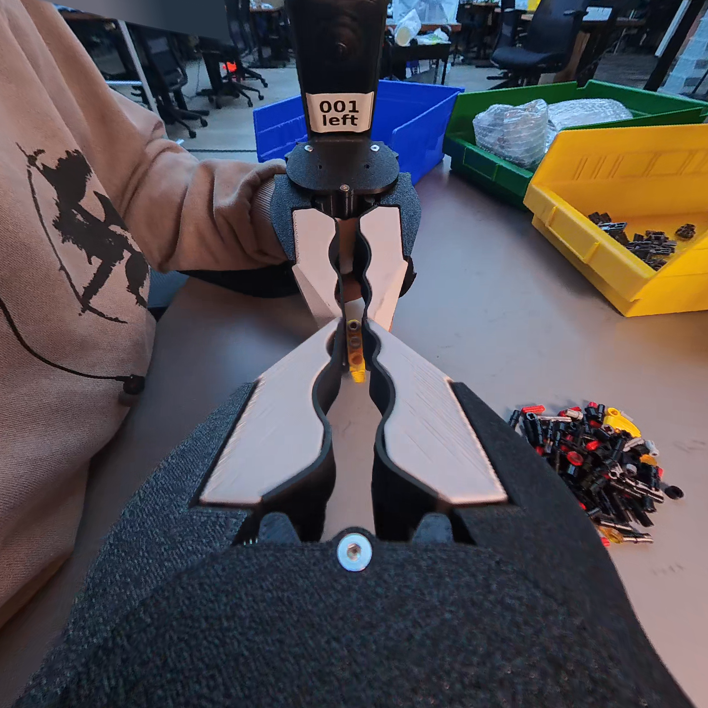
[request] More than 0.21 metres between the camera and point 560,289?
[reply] yes
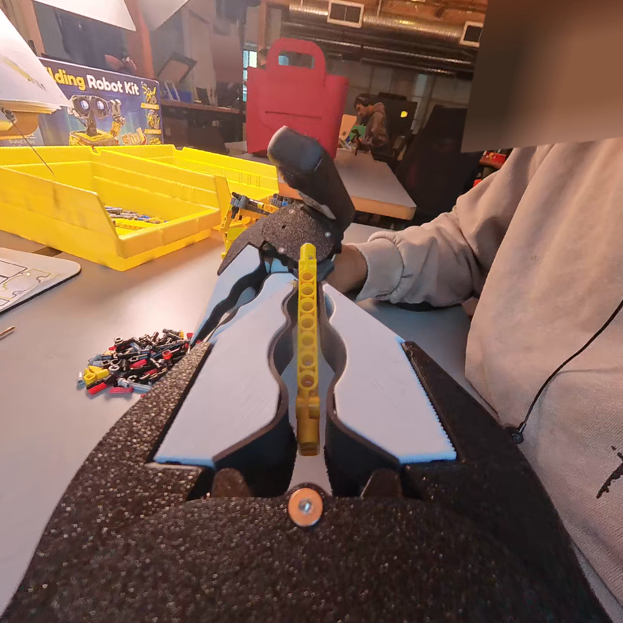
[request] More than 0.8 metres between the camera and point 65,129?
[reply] no
